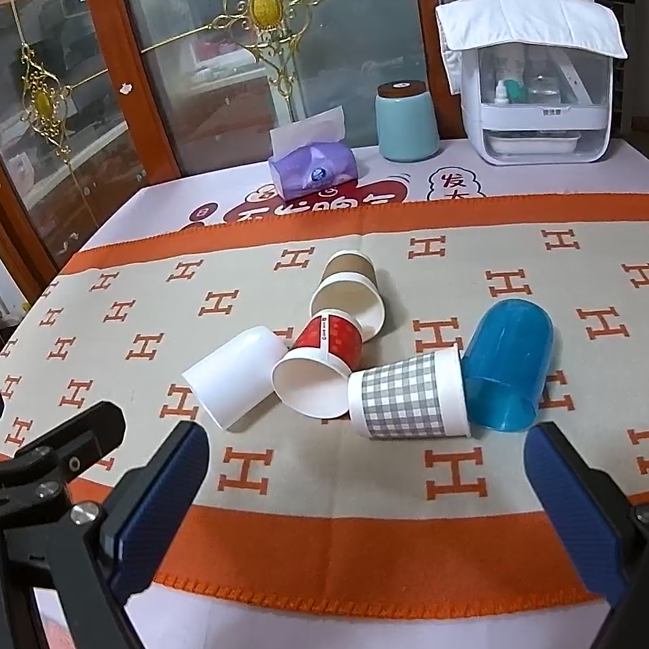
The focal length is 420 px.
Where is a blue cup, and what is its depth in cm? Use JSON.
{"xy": [507, 360], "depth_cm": 29.3}
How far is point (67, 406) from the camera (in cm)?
40.1
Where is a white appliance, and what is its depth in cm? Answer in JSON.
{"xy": [526, 58], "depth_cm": 54.5}
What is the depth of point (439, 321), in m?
0.42
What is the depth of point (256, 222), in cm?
63.1
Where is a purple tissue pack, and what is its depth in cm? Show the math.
Pixel: (317, 166)
Endpoints: (272, 181), (353, 155)
Size in the image = √((353 - 272)² + (181 - 155)²) = 85 px
Actual size ≈ 14.0 cm
Depth = focal length × actual size / size in the image = 420 × 14.0 / 85 = 69.2 cm
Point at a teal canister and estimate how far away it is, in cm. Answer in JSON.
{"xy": [405, 107], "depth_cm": 64.7}
